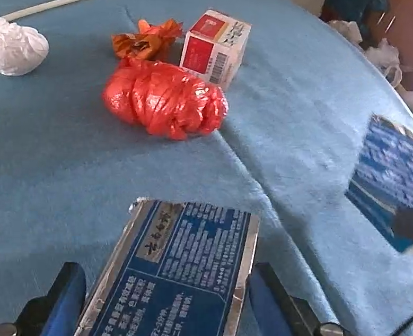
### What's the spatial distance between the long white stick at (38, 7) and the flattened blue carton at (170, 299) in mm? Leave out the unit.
318

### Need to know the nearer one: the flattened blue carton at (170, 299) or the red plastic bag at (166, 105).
flattened blue carton

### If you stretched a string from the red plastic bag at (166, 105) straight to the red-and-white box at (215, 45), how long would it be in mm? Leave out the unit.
85

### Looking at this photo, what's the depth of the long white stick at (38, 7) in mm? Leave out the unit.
277

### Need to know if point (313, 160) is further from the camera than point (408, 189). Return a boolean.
true

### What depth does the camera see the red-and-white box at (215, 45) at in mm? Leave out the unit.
247

